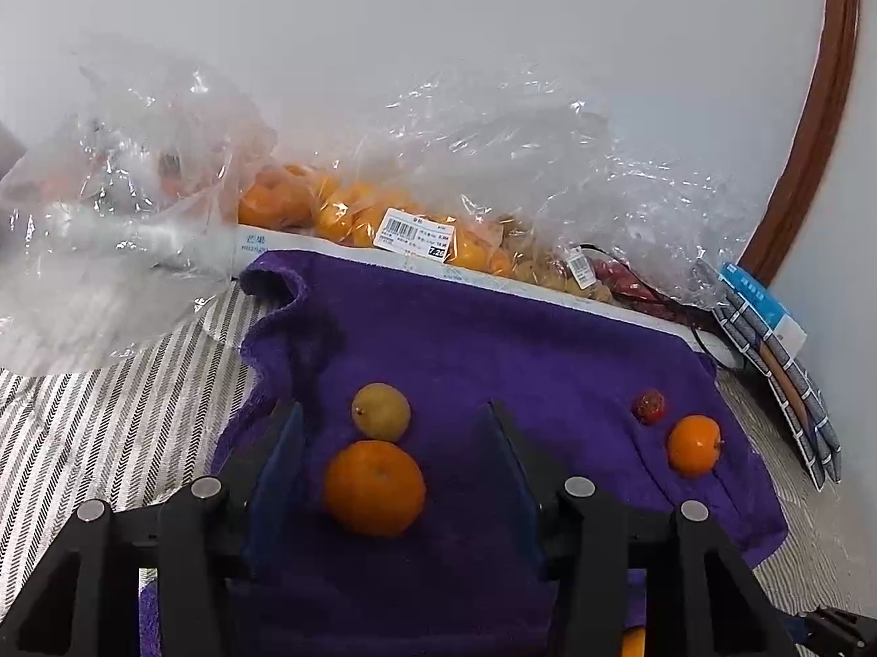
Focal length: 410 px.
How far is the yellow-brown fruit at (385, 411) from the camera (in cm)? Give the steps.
True size ≈ 2.7 cm
Endpoints: (351, 406), (411, 416)
Apparent size = √((411 − 351)² + (416 − 406)²) = 61 px
Distance from the camera = focal length × true size / apparent size = 410 × 2.7 / 61 = 18.1 cm
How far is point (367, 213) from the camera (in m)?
0.326
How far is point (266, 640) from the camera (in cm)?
8.3
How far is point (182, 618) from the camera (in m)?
0.043
